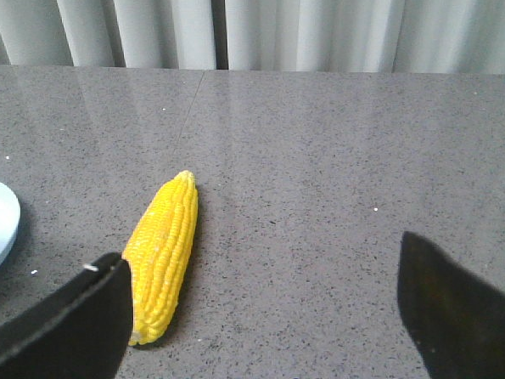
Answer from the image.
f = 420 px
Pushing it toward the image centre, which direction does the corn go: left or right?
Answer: Right
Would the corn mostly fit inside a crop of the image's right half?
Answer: No
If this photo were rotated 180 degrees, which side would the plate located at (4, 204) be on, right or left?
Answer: Right
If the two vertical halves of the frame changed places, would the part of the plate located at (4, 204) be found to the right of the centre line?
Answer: Yes
